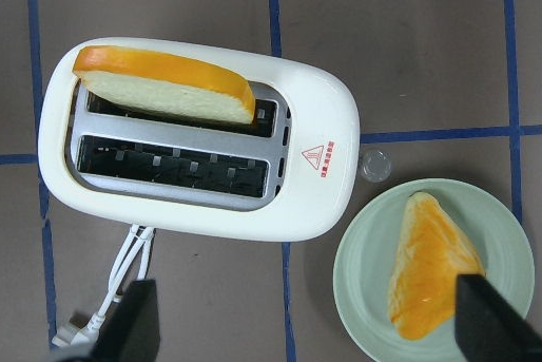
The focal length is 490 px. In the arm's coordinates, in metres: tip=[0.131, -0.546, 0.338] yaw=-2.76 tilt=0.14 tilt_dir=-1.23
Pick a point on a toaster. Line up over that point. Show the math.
Toaster: pixel (270, 178)
Spot straight below the gripper: (284, 202)
Gap right in the image: about -0.009 m
Gap up in the image: about 0.015 m
Image right, in the arm's axes = (cos(yaw), sin(yaw)) = (cos(-2.76), sin(-2.76)) = (-0.928, -0.372)
Image up, in the arm's axes = (-sin(yaw), cos(yaw)) = (0.372, -0.928)
Move = gap right * image right + gap up * image up = -0.009 * (-0.928, -0.372) + 0.015 * (0.372, -0.928) = (0.014, -0.011) m
Goal = tip + move = (0.131, -0.546) + (0.014, -0.011) = (0.145, -0.557) m
Length of the move = sqrt(0.014^2 + (-0.011)^2) = 0.018 m
Lined up already (within 0.02 m)? 0.018 < 0.02, so yes
